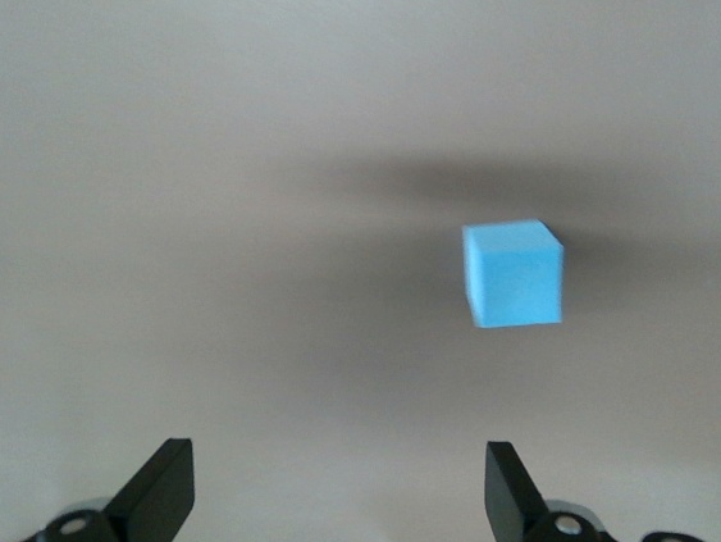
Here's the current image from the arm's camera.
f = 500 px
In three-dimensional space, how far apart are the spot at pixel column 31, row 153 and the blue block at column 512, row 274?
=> 382 millimeters.
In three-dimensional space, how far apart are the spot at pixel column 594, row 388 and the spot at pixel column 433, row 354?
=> 149 millimeters.
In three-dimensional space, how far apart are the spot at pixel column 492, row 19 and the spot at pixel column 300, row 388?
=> 348 millimeters.
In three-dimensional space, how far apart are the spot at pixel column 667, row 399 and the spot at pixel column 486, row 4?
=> 371 millimeters.
